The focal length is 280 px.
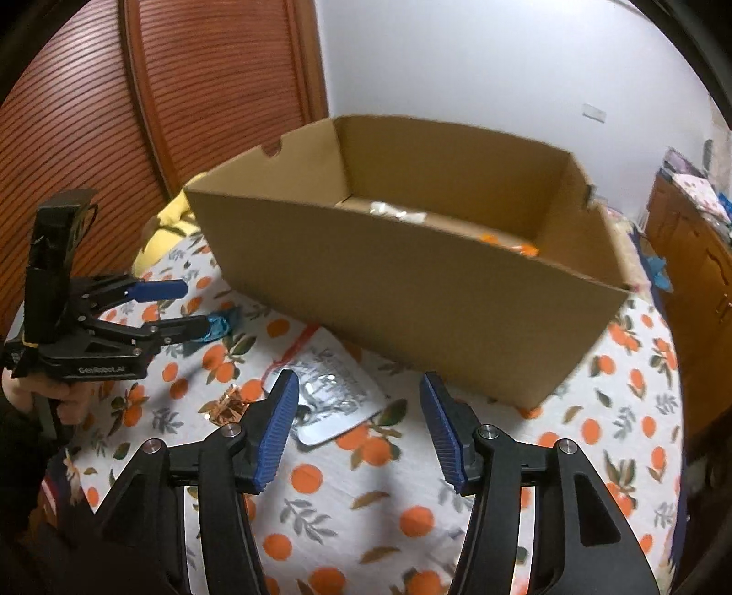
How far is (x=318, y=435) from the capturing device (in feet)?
0.537

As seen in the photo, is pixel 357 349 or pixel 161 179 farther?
pixel 161 179

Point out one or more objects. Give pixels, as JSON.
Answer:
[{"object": "white wrapper", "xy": [395, 211]}]

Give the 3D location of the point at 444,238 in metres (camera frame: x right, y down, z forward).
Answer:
(0.034, -0.026, 0.106)

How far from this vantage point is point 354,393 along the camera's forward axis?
0.180 m

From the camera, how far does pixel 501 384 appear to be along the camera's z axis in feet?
0.511

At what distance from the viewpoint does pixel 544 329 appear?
0.109 metres

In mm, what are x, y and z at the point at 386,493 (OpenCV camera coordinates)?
(17, 113, 140)

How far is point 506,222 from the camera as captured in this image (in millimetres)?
296

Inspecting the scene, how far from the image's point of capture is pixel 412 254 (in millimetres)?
121

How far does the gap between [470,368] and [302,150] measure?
288 millimetres

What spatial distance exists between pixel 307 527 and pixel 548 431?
171 millimetres

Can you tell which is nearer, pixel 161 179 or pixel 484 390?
pixel 484 390

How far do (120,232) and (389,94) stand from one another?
6.187ft

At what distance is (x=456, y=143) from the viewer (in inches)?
10.54

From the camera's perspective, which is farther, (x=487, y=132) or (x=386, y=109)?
(x=386, y=109)

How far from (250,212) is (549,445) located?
0.250 meters

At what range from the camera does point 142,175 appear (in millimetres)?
573
